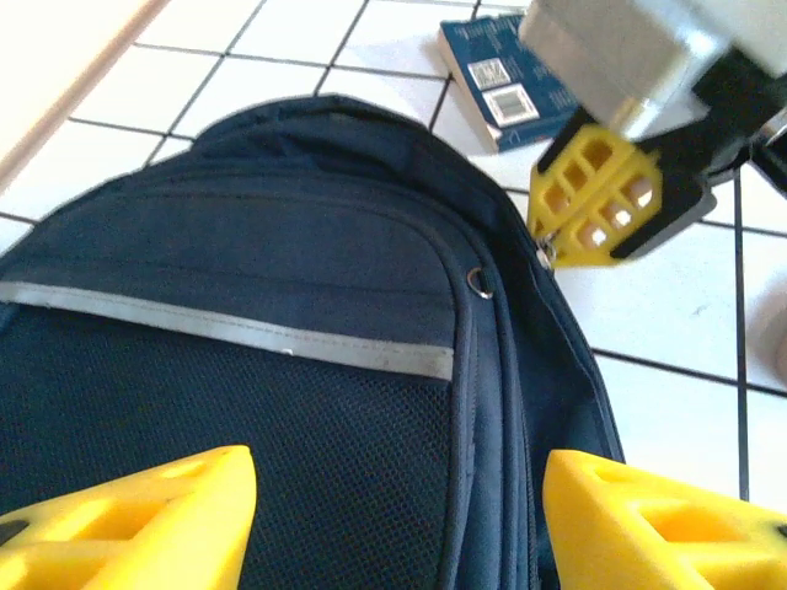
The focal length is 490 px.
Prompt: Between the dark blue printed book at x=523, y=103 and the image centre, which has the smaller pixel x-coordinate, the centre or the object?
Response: the centre

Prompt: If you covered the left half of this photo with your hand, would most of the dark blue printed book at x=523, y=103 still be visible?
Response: yes

